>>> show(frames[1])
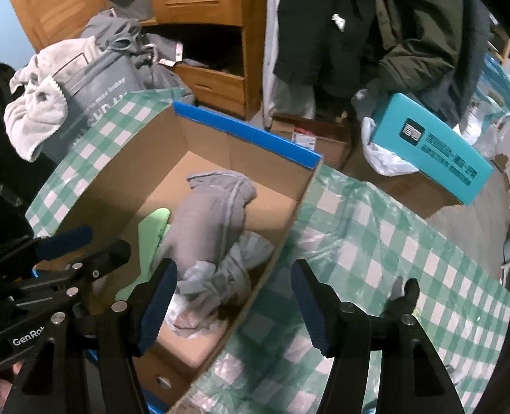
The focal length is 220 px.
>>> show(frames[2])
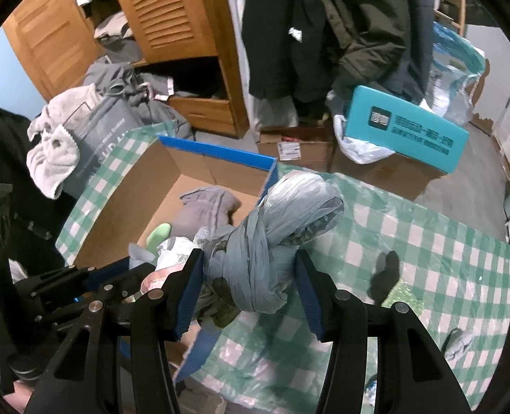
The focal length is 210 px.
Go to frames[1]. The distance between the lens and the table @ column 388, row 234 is 30.0 centimeters.
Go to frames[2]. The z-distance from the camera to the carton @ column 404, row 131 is 38.7 centimeters.
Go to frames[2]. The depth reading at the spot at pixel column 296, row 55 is 43.4 centimeters.
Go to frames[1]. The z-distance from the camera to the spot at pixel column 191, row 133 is 32.5 centimeters.
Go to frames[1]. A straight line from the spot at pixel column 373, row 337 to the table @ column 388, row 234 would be 28.6 centimeters long.
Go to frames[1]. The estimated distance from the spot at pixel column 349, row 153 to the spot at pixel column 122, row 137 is 64.2 centimeters.
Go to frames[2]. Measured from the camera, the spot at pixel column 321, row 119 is 78.9 centimeters away.
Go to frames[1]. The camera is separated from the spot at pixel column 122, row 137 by 39.5 centimeters.
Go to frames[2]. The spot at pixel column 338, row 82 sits 41.1 centimeters from the camera.
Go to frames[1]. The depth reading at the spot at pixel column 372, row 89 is 39.2 centimeters.
